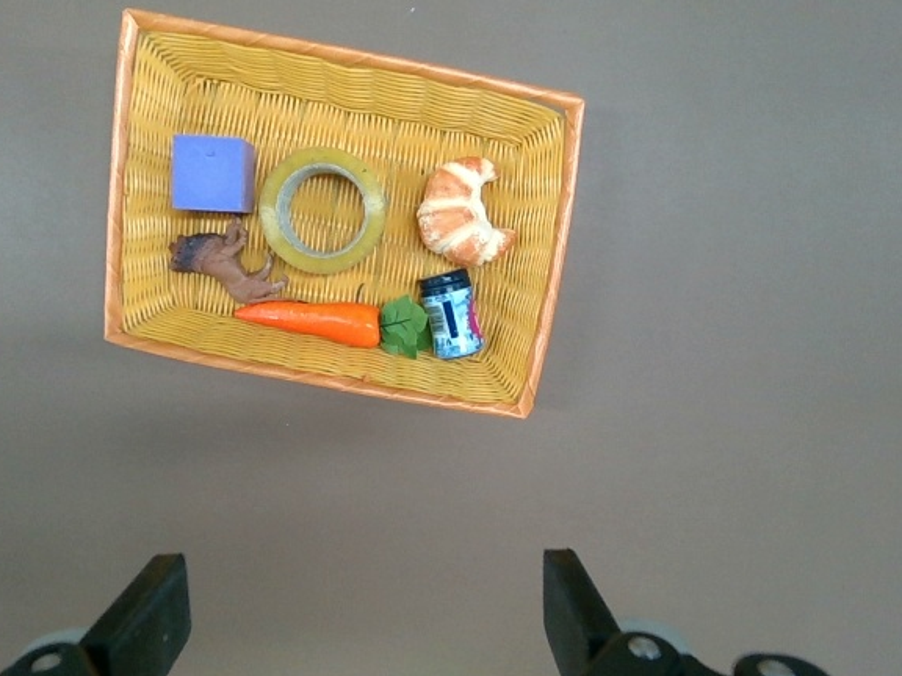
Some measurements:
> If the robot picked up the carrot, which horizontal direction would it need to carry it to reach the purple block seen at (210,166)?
left
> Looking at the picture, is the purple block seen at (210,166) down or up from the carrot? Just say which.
up
